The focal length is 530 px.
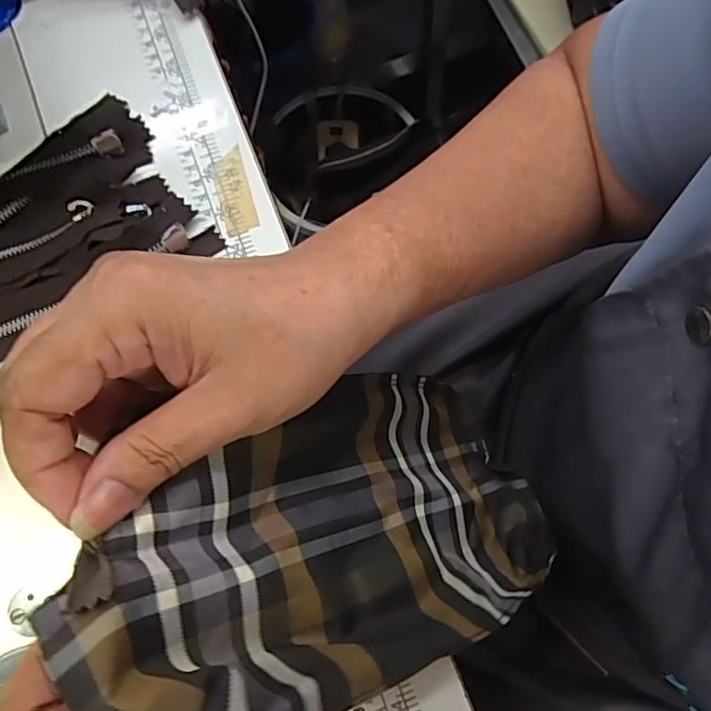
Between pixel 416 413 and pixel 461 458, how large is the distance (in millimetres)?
49

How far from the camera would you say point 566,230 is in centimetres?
27.8

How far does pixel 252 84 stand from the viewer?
77.8 centimetres

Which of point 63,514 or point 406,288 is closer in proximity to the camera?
point 63,514

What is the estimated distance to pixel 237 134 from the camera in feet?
1.104

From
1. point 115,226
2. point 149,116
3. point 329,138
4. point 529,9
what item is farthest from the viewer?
point 329,138

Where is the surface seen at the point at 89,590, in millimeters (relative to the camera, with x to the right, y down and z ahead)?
(-79, 73, 158)

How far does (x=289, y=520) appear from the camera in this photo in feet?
0.700

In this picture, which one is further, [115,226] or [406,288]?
[115,226]

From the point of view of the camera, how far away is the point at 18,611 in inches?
10.13

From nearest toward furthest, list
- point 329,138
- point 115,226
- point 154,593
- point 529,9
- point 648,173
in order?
point 154,593
point 648,173
point 115,226
point 529,9
point 329,138

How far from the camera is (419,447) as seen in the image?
0.950ft

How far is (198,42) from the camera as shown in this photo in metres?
0.357

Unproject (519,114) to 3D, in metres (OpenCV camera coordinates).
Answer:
(0.083, -0.114, 0.276)

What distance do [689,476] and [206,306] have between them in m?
0.190

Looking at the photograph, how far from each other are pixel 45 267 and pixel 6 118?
0.104m

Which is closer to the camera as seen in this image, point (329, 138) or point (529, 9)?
point (529, 9)

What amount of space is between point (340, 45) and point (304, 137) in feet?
0.529

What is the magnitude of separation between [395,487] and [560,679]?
0.242 meters

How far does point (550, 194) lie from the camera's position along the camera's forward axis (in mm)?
263

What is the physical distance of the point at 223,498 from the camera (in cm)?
19.4

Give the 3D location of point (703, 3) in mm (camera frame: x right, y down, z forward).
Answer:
(142, -138, 226)

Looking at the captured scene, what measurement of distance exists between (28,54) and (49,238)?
0.132m
